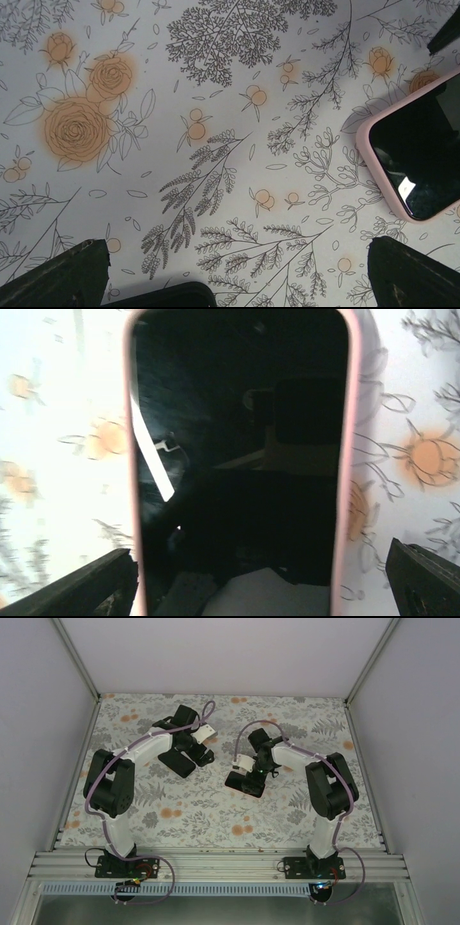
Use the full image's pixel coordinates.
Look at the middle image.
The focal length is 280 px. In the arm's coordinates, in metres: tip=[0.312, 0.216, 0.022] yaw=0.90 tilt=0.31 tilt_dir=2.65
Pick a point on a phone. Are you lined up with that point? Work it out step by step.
Phone: at (239, 456)
Where the gripper would land: (268, 552)
Offset right in the image ≈ -0.009 m
Offset up in the image ≈ 0.037 m
Image right, in the arm's axes = (cos(yaw), sin(yaw)) = (cos(0.90), sin(0.90)) = (0.622, 0.783)
Image up, in the arm's axes = (-sin(yaw), cos(yaw)) = (-0.783, 0.622)
Move = offset right × image right + offset up × image up = -0.009 × (0.622, 0.783) + 0.037 × (-0.783, 0.622) = (-0.035, 0.016) m
Target = tip + move = (0.312, 0.216) + (-0.035, 0.016) = (0.277, 0.232) m
Distance to move = √((-0.035)² + 0.016²) = 0.038 m
Lined up (within 0.02 m)? 0.038 ≥ 0.02, so no
